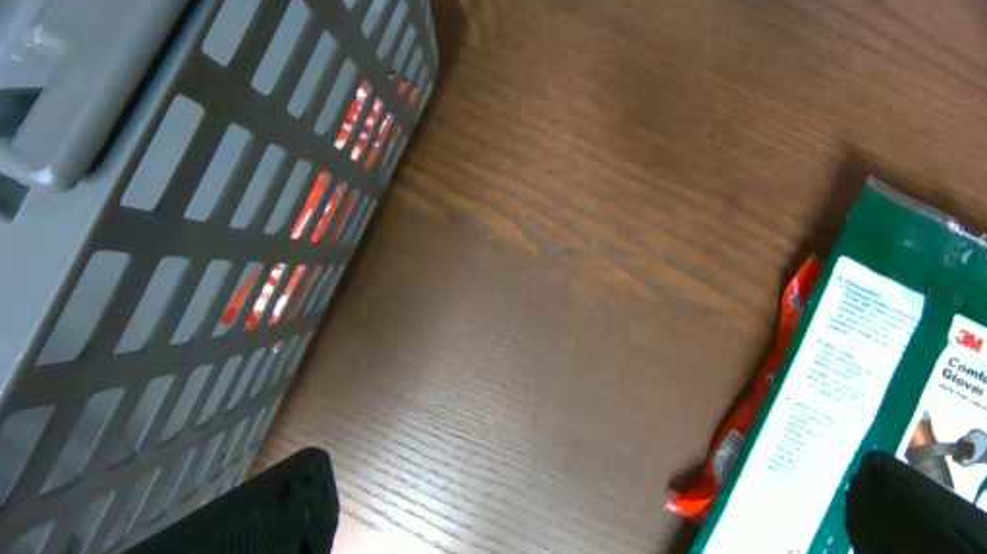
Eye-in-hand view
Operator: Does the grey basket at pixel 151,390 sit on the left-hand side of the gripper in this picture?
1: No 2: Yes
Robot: 2
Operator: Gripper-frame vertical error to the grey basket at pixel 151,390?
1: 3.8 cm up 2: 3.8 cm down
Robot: 2
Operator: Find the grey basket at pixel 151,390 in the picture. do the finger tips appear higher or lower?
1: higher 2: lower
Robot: 2
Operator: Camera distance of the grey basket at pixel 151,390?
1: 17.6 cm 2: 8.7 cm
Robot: 1
